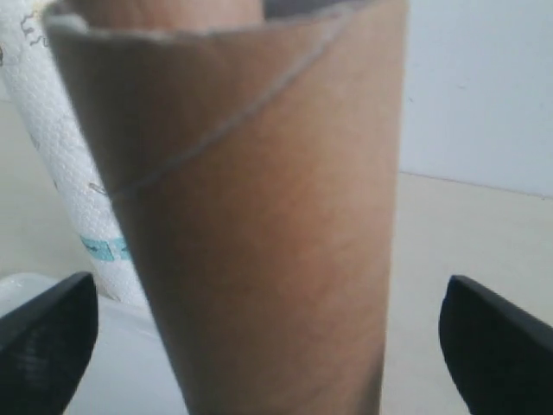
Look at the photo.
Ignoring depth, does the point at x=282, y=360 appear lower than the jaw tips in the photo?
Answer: yes
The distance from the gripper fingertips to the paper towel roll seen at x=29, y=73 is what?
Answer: ~213 mm
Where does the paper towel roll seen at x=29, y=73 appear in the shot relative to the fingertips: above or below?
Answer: above
